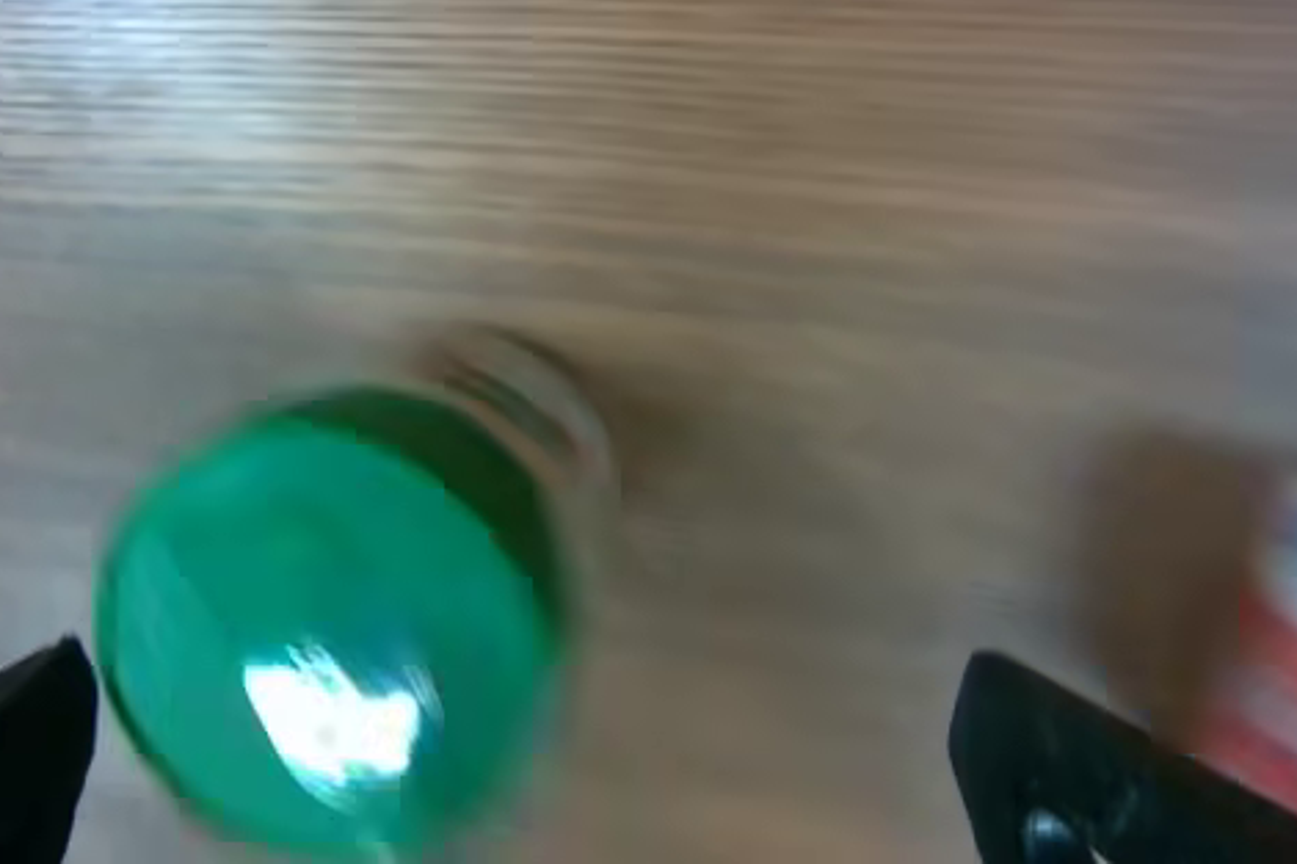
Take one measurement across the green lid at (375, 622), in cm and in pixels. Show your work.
True size ≈ 6.4 cm
Edge pixels: (100, 622), (561, 622)
Size in pixels = 561 - 100 = 461 px
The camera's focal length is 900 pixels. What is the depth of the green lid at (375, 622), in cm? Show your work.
Distance = focal length × true size / size in pixels = 900 × 6.4 / 461 = 12.5 cm
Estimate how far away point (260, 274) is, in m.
0.199
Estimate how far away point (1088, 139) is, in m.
0.165
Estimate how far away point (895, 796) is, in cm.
19.6
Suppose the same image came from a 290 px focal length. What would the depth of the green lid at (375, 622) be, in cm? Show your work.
Distance = focal length × true size / size in pixels = 290 × 6.4 / 461 = 4.0 cm
